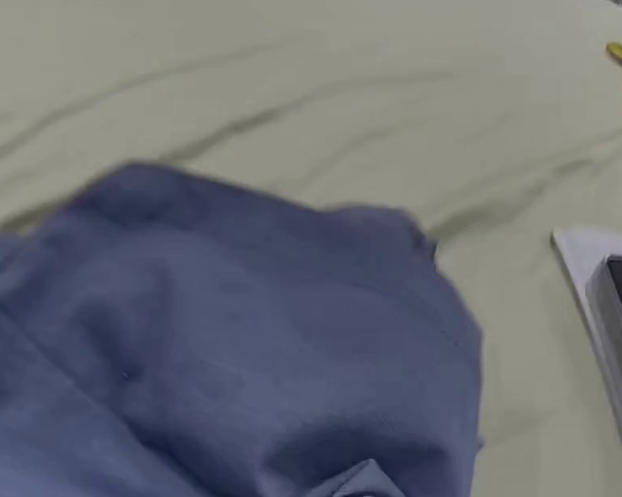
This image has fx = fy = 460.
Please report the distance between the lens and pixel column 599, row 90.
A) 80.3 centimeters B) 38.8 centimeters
B
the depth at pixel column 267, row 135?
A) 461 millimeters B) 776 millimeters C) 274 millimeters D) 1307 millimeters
C
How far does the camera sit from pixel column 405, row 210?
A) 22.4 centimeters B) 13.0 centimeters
A
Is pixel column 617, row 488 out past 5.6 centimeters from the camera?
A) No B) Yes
B
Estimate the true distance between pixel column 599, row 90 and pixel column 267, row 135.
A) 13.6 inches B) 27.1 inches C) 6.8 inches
A
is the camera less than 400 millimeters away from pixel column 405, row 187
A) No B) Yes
B
